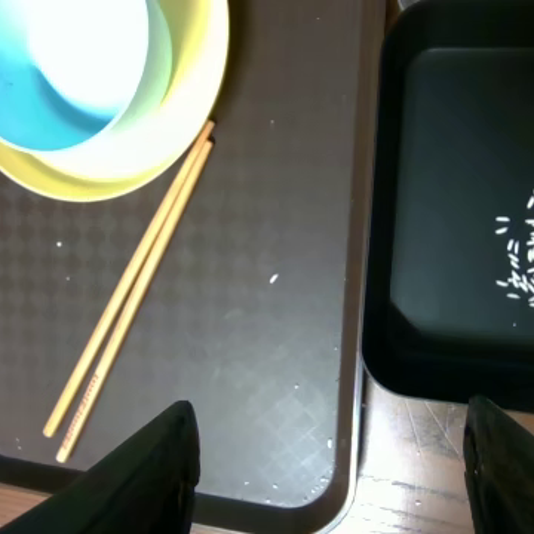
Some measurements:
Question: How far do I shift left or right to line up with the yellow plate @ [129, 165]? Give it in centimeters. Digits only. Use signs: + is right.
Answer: -11.6

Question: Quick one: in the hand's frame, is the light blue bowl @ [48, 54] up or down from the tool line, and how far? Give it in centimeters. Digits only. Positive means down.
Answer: -6.7

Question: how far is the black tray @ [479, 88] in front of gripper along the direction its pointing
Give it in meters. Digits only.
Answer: 0.192

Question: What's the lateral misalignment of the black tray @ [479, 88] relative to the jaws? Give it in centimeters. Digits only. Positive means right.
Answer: 8.0

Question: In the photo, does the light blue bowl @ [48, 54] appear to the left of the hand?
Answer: yes

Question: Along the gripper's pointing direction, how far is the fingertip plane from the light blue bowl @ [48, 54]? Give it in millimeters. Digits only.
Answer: 246

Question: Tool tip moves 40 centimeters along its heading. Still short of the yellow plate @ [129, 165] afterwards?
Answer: no

